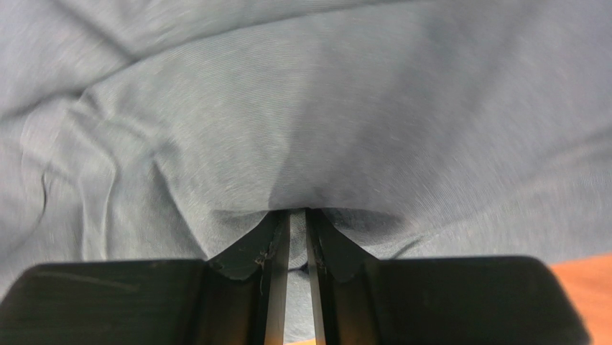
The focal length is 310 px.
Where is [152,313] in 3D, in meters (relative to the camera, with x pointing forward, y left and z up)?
(0.031, 0.015, -0.014)

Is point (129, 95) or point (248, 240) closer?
point (248, 240)

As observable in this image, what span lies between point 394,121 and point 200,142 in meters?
0.083

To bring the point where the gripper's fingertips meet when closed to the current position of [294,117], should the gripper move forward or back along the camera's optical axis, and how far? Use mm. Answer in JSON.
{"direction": "back", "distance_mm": 20}

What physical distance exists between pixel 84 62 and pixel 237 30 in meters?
0.065

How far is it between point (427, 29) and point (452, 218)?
3.27 inches

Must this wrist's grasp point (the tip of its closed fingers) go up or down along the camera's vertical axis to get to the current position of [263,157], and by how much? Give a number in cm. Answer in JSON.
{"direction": "up", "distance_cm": 2.3}

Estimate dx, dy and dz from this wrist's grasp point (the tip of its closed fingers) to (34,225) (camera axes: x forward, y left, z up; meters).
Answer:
(0.014, 0.142, -0.012)

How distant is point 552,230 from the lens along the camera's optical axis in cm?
14.6

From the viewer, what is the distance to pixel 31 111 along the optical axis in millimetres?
135

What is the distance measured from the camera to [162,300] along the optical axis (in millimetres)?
32

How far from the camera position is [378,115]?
0.128 metres

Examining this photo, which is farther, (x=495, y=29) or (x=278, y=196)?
(x=278, y=196)

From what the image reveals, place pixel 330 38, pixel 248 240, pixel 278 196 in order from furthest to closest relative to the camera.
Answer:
pixel 278 196
pixel 330 38
pixel 248 240

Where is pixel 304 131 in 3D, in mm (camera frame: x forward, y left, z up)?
(132, -1, 17)

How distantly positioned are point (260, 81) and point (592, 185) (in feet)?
0.499

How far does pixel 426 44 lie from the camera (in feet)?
0.372

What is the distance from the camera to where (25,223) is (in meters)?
0.163

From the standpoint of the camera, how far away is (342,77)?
0.397ft

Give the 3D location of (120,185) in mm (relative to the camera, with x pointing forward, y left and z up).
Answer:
(145, 86, -7)

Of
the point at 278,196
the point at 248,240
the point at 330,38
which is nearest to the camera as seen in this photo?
the point at 248,240

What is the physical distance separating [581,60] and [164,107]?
16.1cm

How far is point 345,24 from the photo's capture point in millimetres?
110

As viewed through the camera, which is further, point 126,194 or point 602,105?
point 126,194

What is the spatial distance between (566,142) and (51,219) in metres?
0.247

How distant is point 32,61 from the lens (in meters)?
0.124

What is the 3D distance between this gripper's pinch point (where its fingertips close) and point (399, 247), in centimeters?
5.2
